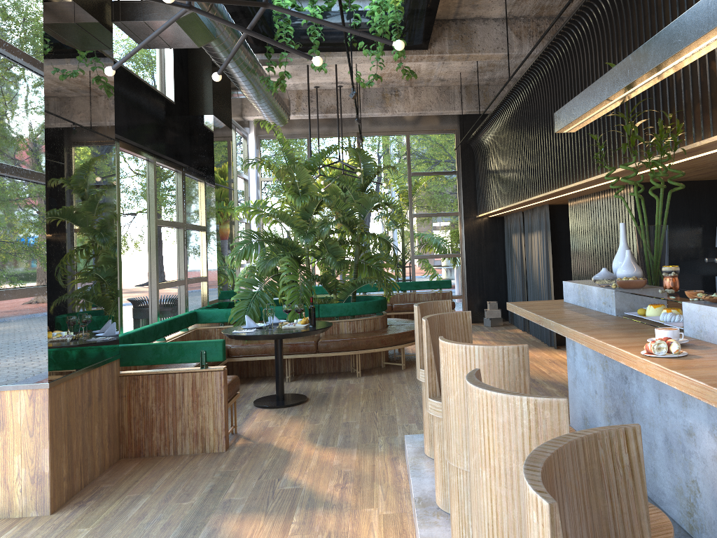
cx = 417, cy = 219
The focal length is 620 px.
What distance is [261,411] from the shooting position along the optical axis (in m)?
5.92

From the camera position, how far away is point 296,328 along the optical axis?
20.0ft

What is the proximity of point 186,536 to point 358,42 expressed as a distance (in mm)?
5816

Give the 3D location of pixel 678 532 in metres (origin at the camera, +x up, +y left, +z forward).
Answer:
(-1.43, -1.19, 2.84)

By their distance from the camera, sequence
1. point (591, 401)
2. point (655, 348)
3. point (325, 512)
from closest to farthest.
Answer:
point (655, 348) → point (325, 512) → point (591, 401)

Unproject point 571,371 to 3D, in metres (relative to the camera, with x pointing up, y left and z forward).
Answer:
(-1.10, -1.11, 4.49)

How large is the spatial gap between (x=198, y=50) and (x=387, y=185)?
16.6 feet

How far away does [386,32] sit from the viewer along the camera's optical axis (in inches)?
302

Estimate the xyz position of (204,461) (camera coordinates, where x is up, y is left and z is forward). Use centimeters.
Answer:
(-177, 156, 455)

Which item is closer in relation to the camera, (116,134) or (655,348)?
(655,348)

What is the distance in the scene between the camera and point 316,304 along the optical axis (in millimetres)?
8046

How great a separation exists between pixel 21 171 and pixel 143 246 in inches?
111

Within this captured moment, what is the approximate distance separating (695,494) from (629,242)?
3.61 meters

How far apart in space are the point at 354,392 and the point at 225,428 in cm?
195

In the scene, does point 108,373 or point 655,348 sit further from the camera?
point 108,373

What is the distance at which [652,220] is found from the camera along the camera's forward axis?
597 cm

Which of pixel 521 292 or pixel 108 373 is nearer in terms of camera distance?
pixel 108 373

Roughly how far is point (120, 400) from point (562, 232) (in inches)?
245

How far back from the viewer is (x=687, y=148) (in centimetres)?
382

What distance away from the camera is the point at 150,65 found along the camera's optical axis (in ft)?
22.0

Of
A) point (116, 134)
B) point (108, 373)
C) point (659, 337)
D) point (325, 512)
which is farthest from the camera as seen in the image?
point (116, 134)

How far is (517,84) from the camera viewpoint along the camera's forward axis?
7.76 metres

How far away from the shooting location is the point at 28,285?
375 centimetres
